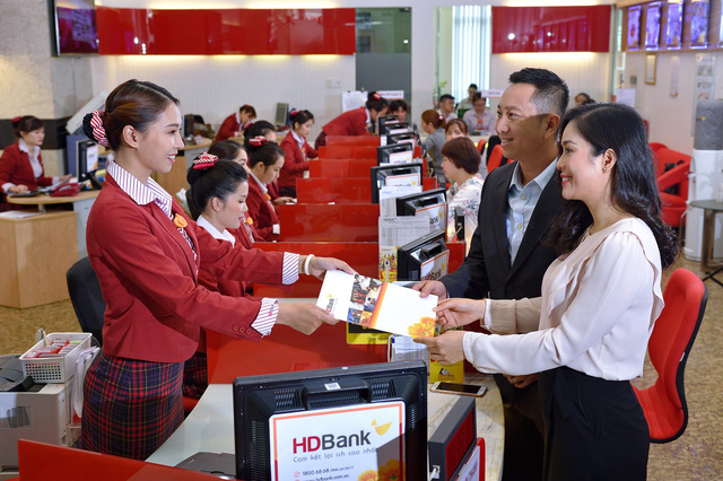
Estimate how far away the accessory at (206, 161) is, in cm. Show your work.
Edge pixels: (191, 168), (218, 157)
Actual span ~ 9.1 cm
Span in the image = sqrt((218 - 191)**2 + (168 - 157)**2) = 29 px
Focal length ~ 1000 px
Depth = focal length * actual span / span in the image = 1000 * 9.1 / 29 = 313.8 cm
